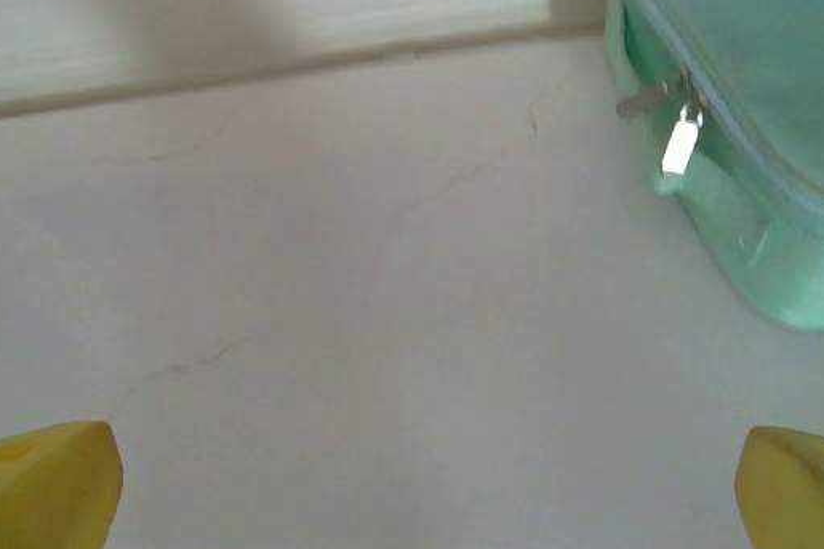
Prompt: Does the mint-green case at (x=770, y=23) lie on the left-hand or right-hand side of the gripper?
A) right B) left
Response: A) right

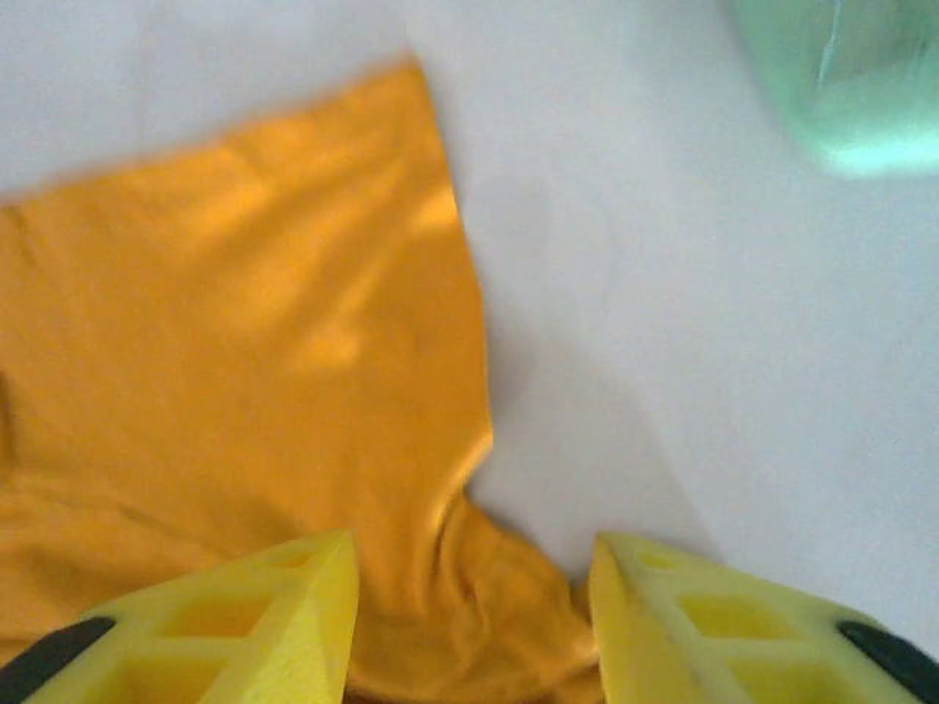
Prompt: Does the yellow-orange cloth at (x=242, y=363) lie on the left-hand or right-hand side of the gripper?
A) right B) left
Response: B) left

